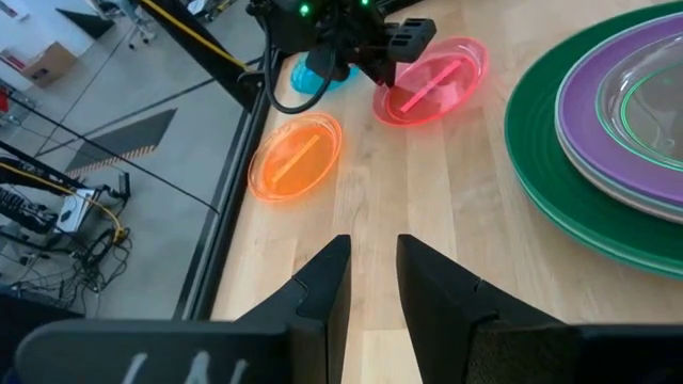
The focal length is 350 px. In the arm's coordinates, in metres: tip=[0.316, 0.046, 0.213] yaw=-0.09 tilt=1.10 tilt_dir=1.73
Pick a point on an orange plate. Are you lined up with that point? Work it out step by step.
Orange plate: at (297, 154)
Spot straight below the gripper: below the image
Gap right in the image ≈ -0.189 m
Gap up in the image ≈ 0.322 m
Image right, in the arm's axes = (cos(yaw), sin(yaw)) = (cos(-0.09), sin(-0.09)) = (0.996, -0.090)
Image up, in the arm's axes = (-sin(yaw), cos(yaw)) = (0.090, 0.996)
Move = gap right · image right + gap up · image up = -0.189 · (0.996, -0.090) + 0.322 · (0.090, 0.996) = (-0.159, 0.338) m
Target = tip + move = (0.316, 0.046) + (-0.159, 0.338) = (0.157, 0.384) m
Distance to move = √((-0.159)² + 0.338²) = 0.374 m
Lined up (within 0.02 m)? 0.374 ≥ 0.02, so no
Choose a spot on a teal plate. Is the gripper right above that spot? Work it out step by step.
Teal plate: at (636, 238)
Spot straight below the gripper: below the image
Gap right in the image ≈ 0.120 m
Gap up in the image ≈ 0.064 m
Image right, in the arm's axes = (cos(yaw), sin(yaw)) = (cos(-0.09), sin(-0.09)) = (0.996, -0.090)
Image up, in the arm's axes = (-sin(yaw), cos(yaw)) = (0.090, 0.996)
Move = gap right · image right + gap up · image up = 0.120 · (0.996, -0.090) + 0.064 · (0.090, 0.996) = (0.125, 0.053) m
Target = tip + move = (0.316, 0.046) + (0.125, 0.053) = (0.441, 0.099) m
Distance to move = √(0.125² + 0.053²) = 0.136 m
Lined up (within 0.02 m)? 0.136 ≥ 0.02, so no
